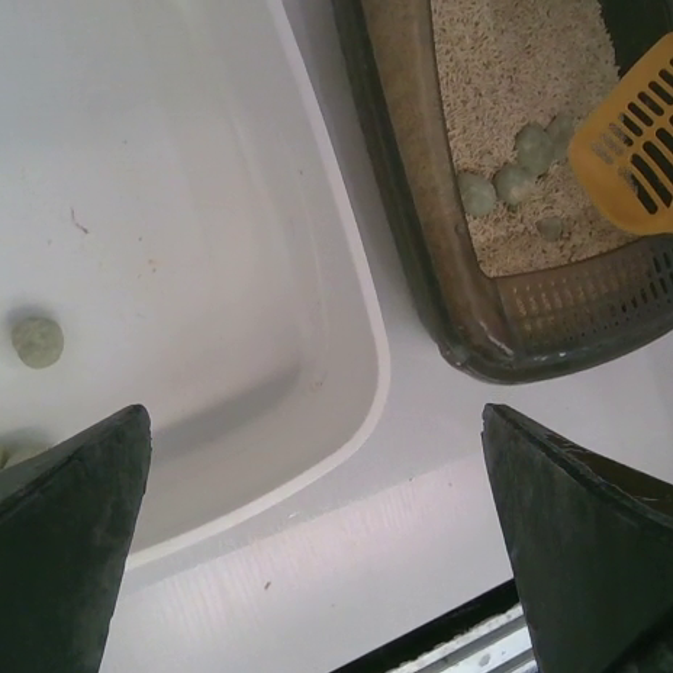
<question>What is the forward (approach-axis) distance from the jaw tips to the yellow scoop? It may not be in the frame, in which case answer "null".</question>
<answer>24.3 cm</answer>
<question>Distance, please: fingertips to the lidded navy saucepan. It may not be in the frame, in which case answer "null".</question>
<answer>null</answer>
